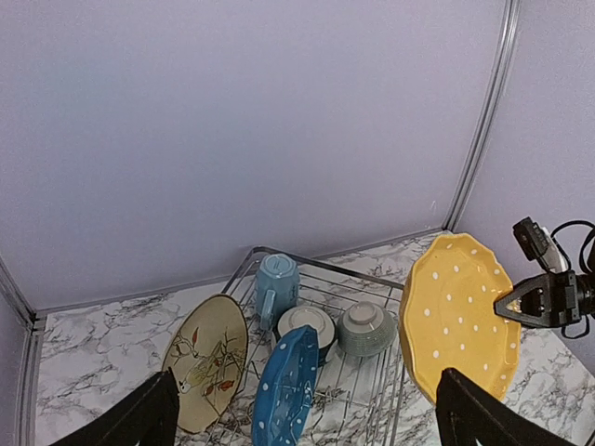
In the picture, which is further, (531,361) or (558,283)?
(531,361)

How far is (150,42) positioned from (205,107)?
143 millimetres

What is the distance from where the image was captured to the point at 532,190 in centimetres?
65.4

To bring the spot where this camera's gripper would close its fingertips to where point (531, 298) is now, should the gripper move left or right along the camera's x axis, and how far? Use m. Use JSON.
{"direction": "right", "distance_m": 0.285}

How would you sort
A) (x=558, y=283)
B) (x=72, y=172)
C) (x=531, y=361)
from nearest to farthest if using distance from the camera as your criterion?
(x=558, y=283), (x=72, y=172), (x=531, y=361)

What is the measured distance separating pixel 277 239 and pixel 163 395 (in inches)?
24.05

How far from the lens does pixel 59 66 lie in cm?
32.1

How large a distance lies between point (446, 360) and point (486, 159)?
0.71m

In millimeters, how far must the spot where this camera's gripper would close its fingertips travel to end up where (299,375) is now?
368

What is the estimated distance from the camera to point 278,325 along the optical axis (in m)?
0.49

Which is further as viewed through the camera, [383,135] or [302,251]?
[302,251]

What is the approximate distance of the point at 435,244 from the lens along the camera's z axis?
0.32m

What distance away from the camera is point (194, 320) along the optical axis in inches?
14.14

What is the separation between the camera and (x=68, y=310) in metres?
0.53

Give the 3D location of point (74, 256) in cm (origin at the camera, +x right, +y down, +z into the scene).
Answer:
(-45.2, 5.5, 50.7)

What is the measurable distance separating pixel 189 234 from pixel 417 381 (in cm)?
49.6

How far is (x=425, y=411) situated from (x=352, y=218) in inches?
18.25

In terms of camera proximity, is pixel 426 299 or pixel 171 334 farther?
pixel 171 334

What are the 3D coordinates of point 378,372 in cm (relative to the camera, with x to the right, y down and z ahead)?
(13.5, 25.6, 51.3)

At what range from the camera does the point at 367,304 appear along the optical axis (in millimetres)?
530

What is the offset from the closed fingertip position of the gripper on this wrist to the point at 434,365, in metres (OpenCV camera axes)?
(0.123, 0.076, 0.167)

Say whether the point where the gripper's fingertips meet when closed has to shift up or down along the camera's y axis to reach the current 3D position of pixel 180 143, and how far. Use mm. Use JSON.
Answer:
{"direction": "up", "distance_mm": 196}

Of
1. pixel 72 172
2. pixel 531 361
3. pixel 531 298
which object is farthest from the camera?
pixel 531 361

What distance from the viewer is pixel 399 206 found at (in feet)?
2.62

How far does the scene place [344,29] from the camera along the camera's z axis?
47.2 cm

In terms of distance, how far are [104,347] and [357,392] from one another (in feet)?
1.54

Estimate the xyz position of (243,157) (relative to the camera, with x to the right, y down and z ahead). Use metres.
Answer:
(-0.109, -0.129, 0.548)
